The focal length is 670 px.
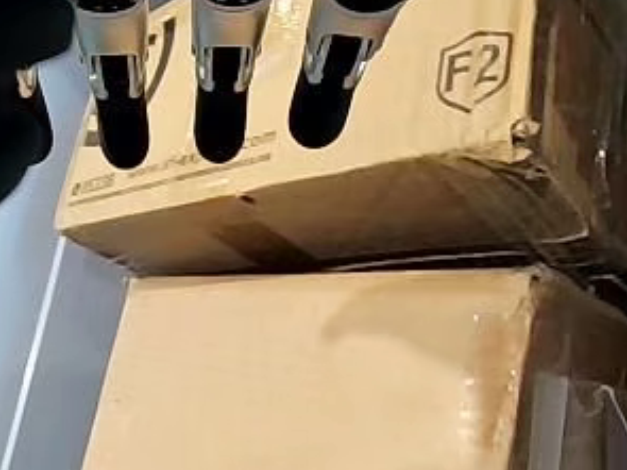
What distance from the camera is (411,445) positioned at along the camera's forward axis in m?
0.240

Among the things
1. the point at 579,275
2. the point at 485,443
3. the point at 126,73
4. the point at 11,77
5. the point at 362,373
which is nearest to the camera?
the point at 11,77

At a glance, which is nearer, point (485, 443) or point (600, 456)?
point (485, 443)

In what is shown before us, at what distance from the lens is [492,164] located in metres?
0.242

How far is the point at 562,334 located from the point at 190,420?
155 mm

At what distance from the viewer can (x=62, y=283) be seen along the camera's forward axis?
16.93 inches

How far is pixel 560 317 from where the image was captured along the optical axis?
0.250 meters

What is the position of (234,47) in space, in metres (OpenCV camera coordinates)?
(-0.017, -0.041, 0.148)

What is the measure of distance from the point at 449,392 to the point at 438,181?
0.075m

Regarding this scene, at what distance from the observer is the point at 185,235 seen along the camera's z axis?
33.4 cm

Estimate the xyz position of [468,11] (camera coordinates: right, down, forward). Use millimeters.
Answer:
(53, -79, 258)

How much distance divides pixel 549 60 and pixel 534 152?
1.72 inches

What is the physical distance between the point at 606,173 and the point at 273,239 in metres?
0.138

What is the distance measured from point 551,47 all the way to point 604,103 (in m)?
0.046

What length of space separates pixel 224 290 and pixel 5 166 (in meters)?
0.252

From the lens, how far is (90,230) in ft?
1.133

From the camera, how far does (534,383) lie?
0.779 ft

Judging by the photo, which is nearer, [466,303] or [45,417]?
[466,303]

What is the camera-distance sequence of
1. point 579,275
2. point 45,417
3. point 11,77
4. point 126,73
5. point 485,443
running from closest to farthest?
point 11,77
point 126,73
point 485,443
point 579,275
point 45,417

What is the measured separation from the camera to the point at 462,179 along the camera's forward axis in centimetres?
25.3

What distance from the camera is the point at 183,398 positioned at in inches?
11.95

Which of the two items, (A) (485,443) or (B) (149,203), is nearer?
(A) (485,443)

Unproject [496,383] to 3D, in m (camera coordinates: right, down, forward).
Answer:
(0.058, 0.049, 0.233)
